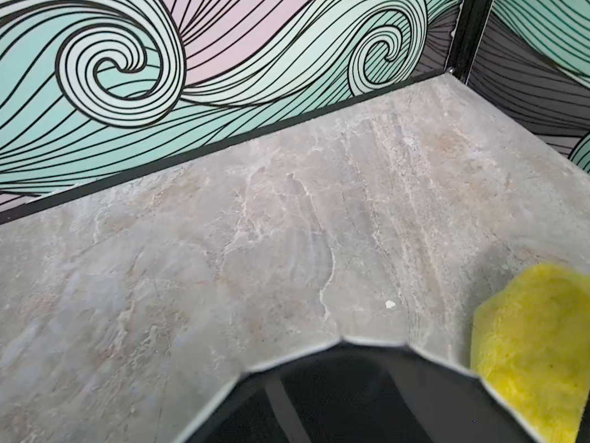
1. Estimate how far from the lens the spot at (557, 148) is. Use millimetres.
About 495 mm
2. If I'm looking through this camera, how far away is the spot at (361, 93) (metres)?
About 0.555 m
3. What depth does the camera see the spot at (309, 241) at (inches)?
About 14.5 in
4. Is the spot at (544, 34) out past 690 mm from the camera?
No
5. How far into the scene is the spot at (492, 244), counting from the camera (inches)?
About 13.9 in
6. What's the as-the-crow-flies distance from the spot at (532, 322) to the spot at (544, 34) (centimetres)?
About 41.3 cm
